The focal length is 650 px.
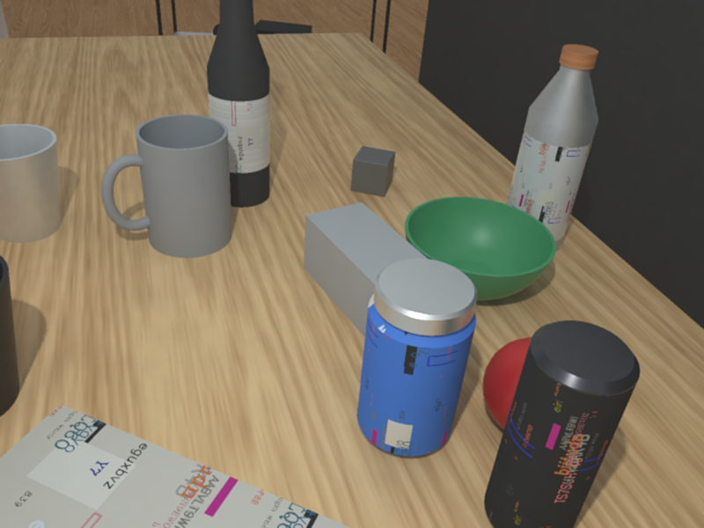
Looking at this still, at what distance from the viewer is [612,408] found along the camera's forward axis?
0.306 metres

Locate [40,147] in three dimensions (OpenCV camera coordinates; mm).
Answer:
(-292, -109, 605)

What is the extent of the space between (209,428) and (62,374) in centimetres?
12.1

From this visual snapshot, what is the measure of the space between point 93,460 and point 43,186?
0.921 feet

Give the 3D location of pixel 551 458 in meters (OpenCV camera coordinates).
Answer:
(0.101, 0.099, 0.327)

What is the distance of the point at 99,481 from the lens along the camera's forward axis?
0.391 meters

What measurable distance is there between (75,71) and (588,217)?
79.0 centimetres

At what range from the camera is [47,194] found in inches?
22.90

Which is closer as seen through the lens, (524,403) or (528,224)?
(524,403)

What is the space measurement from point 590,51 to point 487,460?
356 millimetres

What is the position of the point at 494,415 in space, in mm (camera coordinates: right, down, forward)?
(95, 101, 430)

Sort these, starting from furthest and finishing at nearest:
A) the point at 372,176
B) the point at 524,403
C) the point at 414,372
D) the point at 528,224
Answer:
the point at 372,176, the point at 528,224, the point at 414,372, the point at 524,403

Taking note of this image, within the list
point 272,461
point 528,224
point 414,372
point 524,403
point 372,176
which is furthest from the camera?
point 372,176

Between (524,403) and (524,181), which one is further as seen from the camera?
(524,181)

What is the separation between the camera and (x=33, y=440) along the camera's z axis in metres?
0.413

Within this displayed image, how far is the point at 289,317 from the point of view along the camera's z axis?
1.750ft

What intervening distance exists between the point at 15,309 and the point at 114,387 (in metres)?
0.130

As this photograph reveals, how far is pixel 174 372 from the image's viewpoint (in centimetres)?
47.2

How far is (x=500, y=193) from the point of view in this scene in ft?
2.446

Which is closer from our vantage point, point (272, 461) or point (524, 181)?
point (272, 461)

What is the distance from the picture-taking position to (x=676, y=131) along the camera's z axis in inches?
29.24

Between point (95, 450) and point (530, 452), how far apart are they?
26.7 cm

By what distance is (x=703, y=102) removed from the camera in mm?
703
